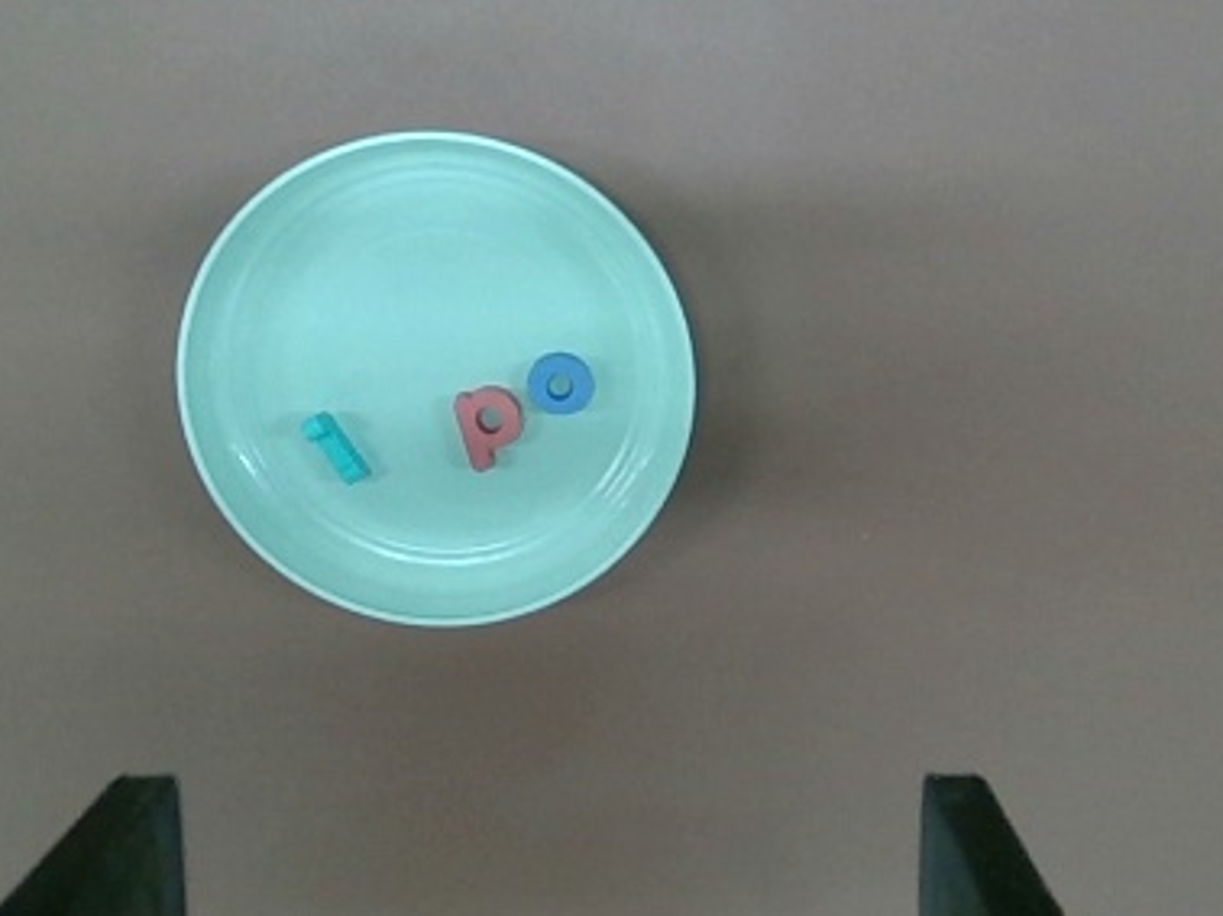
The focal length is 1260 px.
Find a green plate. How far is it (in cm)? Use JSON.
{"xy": [399, 273], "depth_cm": 49.3}
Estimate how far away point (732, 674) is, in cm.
54.3
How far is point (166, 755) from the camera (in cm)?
54.5
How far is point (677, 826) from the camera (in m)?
0.560
